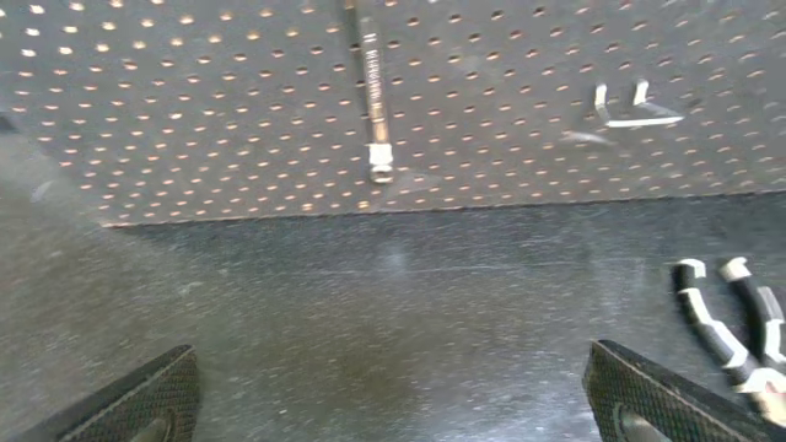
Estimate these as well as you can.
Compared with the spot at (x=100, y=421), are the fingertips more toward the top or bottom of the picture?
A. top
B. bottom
A
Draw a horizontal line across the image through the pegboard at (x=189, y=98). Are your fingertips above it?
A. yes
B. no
B
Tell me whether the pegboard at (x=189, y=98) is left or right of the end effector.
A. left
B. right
A
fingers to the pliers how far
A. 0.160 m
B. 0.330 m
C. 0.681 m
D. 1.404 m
B
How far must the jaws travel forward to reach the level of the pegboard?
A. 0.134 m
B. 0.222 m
B
